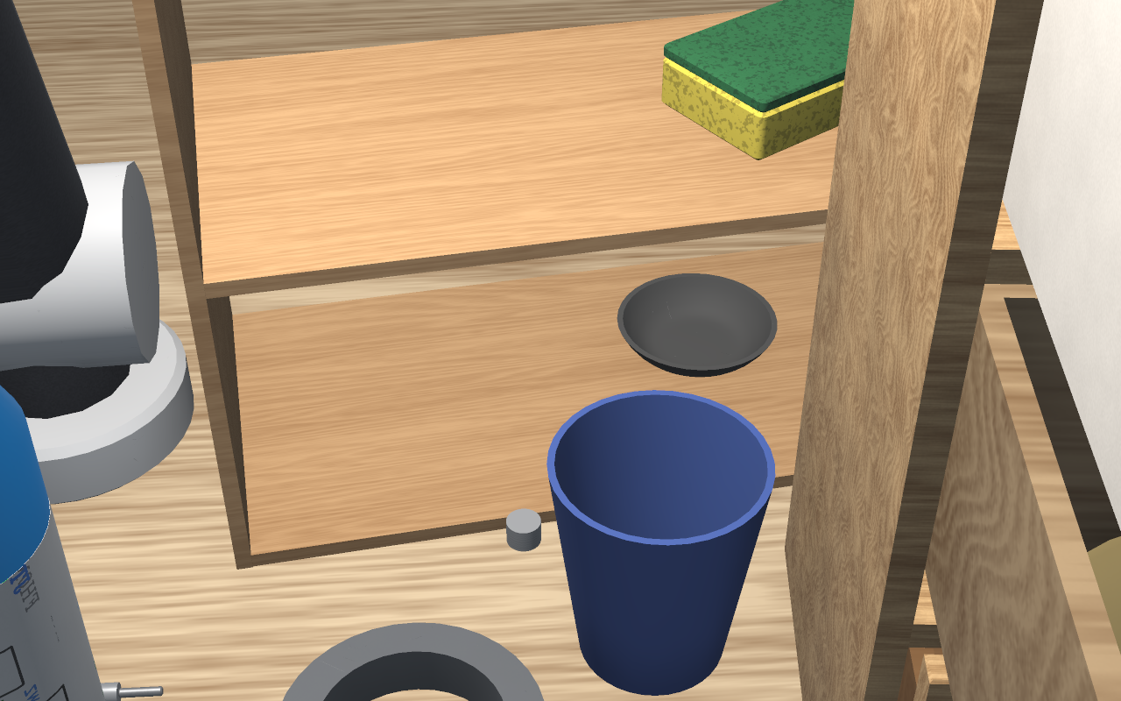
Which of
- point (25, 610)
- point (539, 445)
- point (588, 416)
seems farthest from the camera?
point (539, 445)

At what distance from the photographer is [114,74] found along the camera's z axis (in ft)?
3.522

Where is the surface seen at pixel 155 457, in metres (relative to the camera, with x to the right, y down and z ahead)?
(-0.196, 0.052, 0.754)

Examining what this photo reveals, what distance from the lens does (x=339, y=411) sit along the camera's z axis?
78.3cm

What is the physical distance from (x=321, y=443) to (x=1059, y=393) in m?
0.403

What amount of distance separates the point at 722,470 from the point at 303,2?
0.653 meters

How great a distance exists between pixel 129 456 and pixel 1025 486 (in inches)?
18.79

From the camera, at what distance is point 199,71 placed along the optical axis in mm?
747

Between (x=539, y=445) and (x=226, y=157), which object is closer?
(x=226, y=157)

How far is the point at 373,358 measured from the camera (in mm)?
817

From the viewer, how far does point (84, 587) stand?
27.53 inches

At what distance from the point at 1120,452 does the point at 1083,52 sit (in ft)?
0.301

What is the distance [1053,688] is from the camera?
360 mm

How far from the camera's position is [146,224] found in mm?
754

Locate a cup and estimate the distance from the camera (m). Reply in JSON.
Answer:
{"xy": [665, 492], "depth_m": 0.670}

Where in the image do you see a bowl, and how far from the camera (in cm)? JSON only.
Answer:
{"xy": [696, 323], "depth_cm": 83.4}

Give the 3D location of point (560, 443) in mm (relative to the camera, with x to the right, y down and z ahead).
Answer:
(0, 37, 623)

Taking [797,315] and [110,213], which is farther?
[797,315]

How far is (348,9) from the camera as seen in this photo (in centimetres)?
115.3
